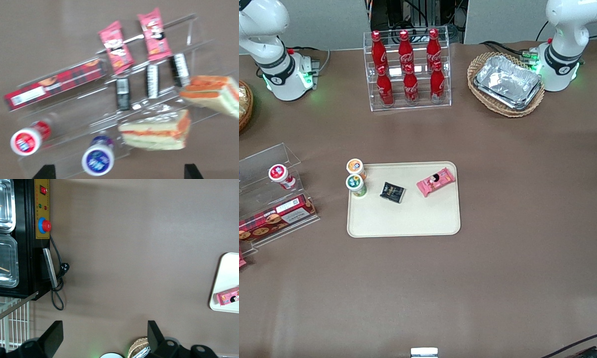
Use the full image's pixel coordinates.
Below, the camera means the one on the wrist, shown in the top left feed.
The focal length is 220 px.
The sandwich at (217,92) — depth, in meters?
0.378
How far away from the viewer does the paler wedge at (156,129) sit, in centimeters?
40.3
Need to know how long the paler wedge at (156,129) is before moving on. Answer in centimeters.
14.3
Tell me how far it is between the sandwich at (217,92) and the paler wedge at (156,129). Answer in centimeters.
12.7
